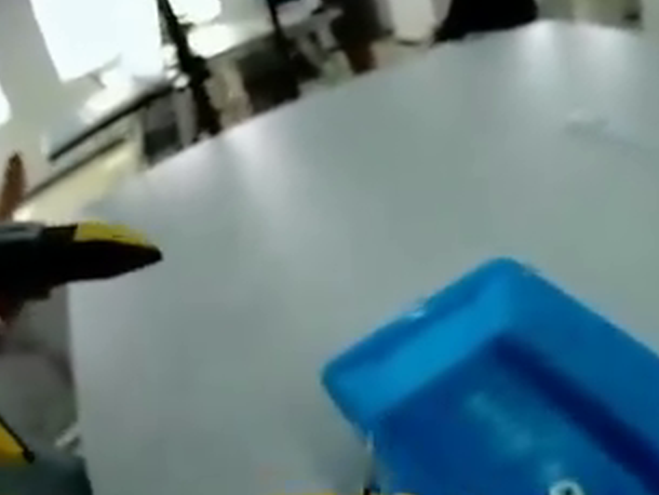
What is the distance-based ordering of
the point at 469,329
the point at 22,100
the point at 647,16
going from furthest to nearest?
the point at 22,100 → the point at 647,16 → the point at 469,329

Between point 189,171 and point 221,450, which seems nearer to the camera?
point 221,450

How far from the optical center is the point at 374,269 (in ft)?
1.142

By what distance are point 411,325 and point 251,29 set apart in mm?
2412

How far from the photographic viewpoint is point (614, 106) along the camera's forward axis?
485 millimetres

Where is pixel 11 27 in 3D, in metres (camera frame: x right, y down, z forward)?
(-2.716, -1.894, 2.869)

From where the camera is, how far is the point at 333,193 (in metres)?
0.463

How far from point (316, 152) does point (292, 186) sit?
0.083 metres

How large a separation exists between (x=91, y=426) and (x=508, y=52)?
0.852 meters

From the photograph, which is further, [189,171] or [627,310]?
[189,171]

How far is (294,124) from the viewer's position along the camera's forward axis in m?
0.673

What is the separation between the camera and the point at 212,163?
2.079 ft

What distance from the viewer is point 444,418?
0.225 metres

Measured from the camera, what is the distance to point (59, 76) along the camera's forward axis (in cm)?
325.7

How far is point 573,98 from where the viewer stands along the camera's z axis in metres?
0.530

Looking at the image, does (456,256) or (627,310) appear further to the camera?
(456,256)

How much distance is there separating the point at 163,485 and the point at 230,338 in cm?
12.1

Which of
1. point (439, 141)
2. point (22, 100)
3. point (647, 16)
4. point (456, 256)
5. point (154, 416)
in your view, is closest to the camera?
point (154, 416)

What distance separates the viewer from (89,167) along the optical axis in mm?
3663

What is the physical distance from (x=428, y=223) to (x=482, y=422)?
19.5 centimetres

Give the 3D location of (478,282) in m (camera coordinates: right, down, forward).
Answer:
(0.079, 0.018, 0.235)

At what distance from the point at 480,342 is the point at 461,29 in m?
1.675

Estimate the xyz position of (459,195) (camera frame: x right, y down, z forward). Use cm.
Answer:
(11.6, -4.7, 40.1)
